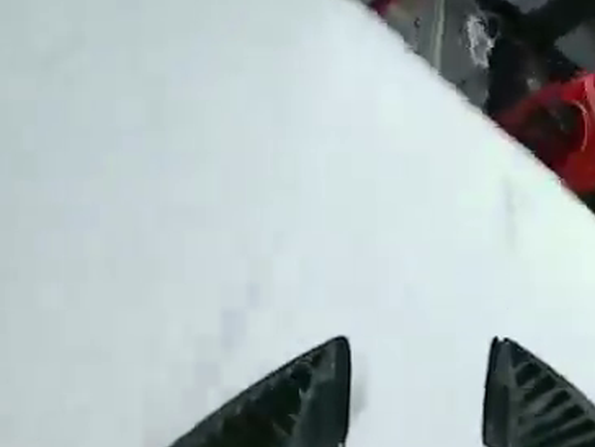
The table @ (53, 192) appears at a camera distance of 29 centimetres.
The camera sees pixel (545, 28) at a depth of 196 centimetres.
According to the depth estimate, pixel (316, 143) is 40 centimetres from the camera.
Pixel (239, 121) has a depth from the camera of 37 centimetres.
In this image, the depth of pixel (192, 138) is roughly 35 centimetres.
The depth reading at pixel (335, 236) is 38 centimetres.
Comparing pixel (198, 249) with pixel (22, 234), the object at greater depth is pixel (198, 249).
